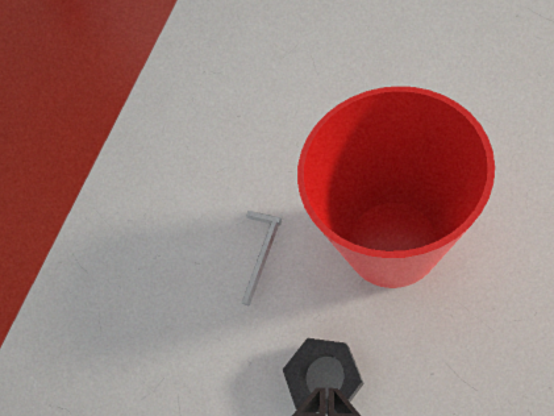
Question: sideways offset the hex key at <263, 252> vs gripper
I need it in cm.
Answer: left: 4.2 centimetres

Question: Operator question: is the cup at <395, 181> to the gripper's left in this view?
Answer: no

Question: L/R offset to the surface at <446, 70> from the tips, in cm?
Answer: right: 8.4 centimetres

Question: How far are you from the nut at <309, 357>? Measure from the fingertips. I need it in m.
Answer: about 0.091 metres

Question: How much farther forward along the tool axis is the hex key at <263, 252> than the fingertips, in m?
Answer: about 0.137 metres

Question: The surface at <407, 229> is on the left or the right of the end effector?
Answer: right

